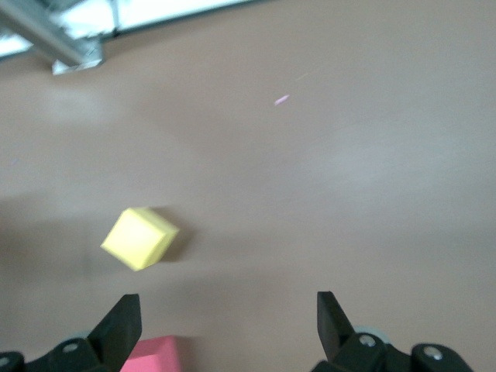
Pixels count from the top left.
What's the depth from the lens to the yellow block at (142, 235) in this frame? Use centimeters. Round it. 40
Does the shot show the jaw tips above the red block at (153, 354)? yes
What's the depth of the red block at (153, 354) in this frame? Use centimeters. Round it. 39
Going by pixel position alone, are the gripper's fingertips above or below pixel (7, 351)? above
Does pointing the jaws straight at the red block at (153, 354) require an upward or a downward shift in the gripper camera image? down
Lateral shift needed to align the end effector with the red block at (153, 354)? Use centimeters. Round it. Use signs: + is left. +11
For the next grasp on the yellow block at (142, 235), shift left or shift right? left
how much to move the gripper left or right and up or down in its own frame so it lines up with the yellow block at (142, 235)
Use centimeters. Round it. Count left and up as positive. [+13, -3]
